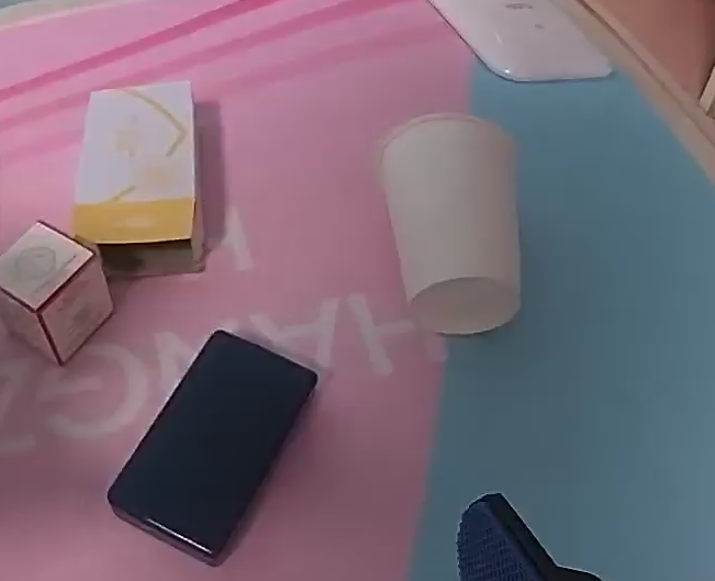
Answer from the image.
Depth estimate for the point at (493, 515), please. No need to be exact.
10 cm

Length of the straight line joining the point at (375, 535) and the point at (515, 450)? No need to be exact.
8 cm

How far back from the lens is the point at (515, 450)? No need to be exact.
29 cm

what is distance of the point at (614, 149) to the camera
No need to be exact.
43 cm

